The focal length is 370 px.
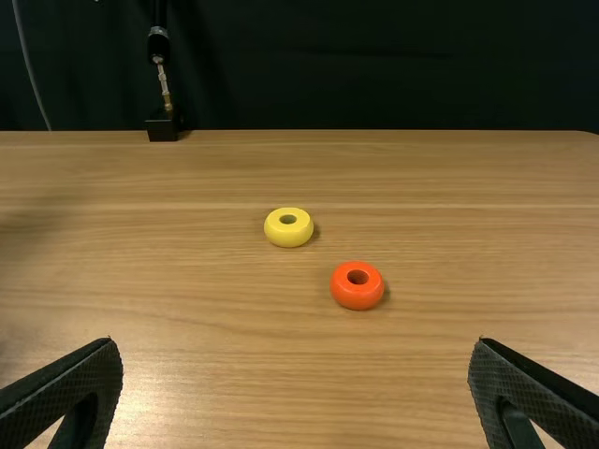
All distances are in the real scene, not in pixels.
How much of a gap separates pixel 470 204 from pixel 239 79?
0.474m

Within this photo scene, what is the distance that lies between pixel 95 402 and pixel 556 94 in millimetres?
813

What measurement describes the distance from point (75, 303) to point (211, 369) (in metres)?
0.141

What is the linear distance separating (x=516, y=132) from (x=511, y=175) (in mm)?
168

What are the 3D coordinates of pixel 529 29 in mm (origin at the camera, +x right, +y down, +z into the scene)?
(390, -326, 594)

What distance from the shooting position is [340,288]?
288 mm

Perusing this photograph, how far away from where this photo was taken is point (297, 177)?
18.60 inches

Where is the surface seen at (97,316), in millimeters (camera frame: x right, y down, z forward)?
(-158, 73, 291)

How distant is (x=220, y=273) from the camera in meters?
0.329

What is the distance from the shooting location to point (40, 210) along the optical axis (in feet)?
1.373

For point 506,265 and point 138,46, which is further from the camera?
point 138,46

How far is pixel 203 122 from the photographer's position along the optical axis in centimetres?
73.0

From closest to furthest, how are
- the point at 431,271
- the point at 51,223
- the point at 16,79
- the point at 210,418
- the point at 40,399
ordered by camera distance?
the point at 40,399
the point at 210,418
the point at 431,271
the point at 51,223
the point at 16,79

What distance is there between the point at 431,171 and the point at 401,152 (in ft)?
0.219

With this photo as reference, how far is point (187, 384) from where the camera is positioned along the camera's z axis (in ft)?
0.794

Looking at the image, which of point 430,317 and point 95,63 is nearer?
point 430,317

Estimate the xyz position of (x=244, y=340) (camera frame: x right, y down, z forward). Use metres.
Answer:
(-0.036, 0.085, 0.270)

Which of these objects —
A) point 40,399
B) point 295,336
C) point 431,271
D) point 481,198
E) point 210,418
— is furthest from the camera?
point 481,198

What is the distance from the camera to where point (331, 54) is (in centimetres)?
64.2

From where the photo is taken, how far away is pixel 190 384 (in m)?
0.242

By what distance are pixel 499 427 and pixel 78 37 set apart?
813 millimetres

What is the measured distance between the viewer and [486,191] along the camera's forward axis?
0.437 metres

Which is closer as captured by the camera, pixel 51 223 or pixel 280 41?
pixel 51 223
